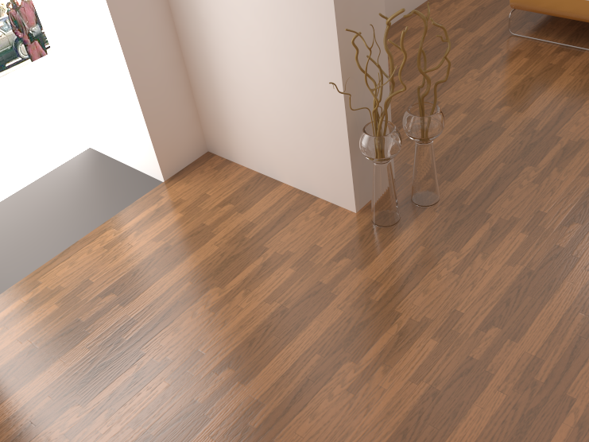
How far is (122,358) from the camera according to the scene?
10.2 ft

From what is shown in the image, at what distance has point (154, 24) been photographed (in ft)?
12.1

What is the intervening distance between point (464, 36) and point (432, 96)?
2.77 ft

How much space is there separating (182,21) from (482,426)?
8.15 feet

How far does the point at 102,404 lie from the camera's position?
293 centimetres

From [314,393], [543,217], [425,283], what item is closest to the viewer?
[314,393]

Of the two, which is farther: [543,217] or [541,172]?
[541,172]

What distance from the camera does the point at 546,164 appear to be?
3740 millimetres

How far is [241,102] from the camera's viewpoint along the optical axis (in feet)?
12.4

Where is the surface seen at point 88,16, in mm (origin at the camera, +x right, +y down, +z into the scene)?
(-1027, -1024, 3615)

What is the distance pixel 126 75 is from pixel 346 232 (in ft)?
4.57

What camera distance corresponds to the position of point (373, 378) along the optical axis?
2826mm

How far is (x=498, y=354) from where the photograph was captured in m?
2.82

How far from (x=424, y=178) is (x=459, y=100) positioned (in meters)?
1.07

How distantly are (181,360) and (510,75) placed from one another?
2827 mm

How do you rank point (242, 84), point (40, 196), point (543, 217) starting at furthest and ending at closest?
point (40, 196), point (242, 84), point (543, 217)

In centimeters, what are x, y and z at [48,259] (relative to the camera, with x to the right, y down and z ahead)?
(-156, 25, 458)

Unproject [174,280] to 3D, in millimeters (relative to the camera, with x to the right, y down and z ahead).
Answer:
(-577, 286, 3444)

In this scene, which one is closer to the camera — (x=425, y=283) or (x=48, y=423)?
(x=48, y=423)

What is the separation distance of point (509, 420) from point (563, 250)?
99 centimetres

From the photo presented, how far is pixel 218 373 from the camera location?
117 inches

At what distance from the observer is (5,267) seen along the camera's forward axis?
4.37 m

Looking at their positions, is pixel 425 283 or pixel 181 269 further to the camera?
pixel 181 269
